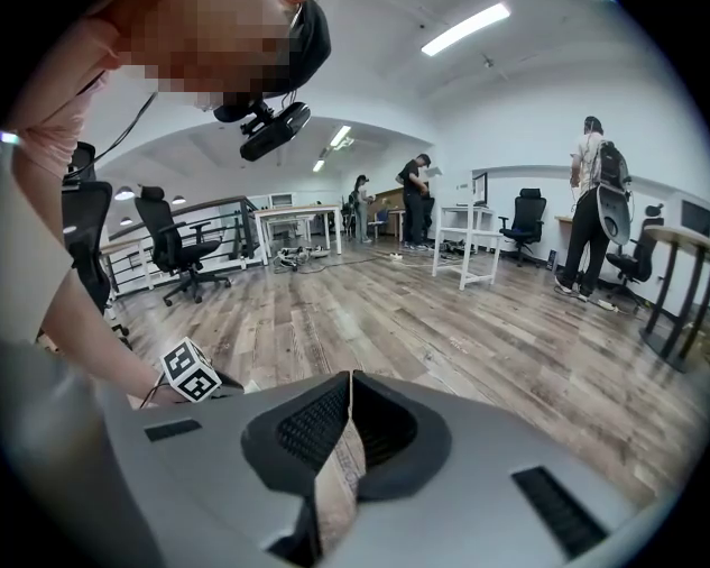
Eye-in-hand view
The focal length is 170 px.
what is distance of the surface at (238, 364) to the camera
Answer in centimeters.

55.2 cm.

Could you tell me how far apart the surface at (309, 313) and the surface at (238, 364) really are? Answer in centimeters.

44.8 cm.

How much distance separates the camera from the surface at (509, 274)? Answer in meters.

1.433 m.

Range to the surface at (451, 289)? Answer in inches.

45.4 in.

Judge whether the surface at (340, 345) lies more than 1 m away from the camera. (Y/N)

N.

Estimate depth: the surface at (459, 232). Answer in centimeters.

111.2 cm.

